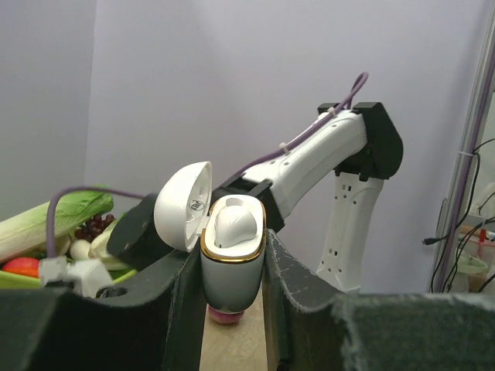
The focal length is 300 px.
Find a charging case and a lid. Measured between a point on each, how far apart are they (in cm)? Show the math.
Charging case: pixel (230, 231), depth ~ 10.3 cm
Lid: pixel (182, 200), depth ~ 10.0 cm
Gap in the image plane ~ 1.9 cm
Depth gap = 10.3 - 10.0 = 0.3 cm
Straight-line distance = sqrt(gap in the image plane**2 + depth gap**2) = sqrt(1.9**2 + 0.3**2) = 1.9 cm
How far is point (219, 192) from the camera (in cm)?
33.5
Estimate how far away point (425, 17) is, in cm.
69.0
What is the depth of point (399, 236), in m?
0.750
